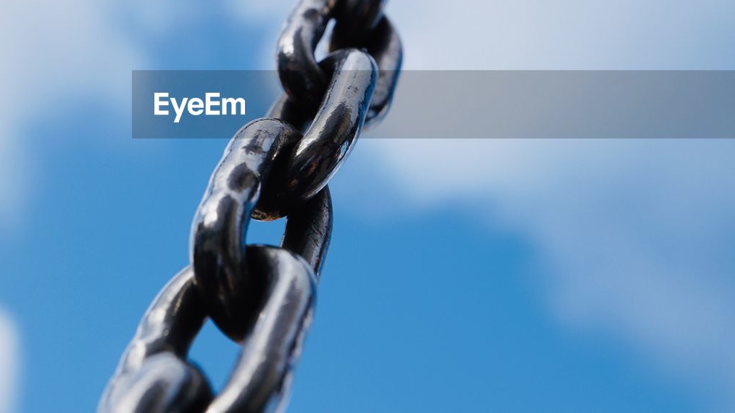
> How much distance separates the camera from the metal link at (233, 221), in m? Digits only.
0.265
